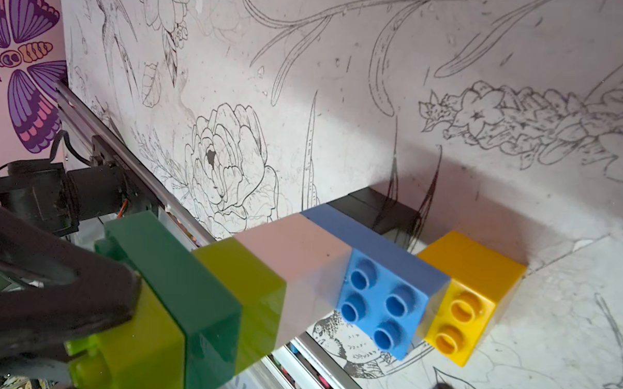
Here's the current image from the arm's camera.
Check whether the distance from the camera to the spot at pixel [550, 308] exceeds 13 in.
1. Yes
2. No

2

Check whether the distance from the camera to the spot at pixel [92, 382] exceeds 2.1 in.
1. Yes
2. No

1

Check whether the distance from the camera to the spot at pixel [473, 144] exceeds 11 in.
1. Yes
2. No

2

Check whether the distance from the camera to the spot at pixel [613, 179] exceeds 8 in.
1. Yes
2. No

2

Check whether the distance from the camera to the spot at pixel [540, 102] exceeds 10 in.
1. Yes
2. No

2

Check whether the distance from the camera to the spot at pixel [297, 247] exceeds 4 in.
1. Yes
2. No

1

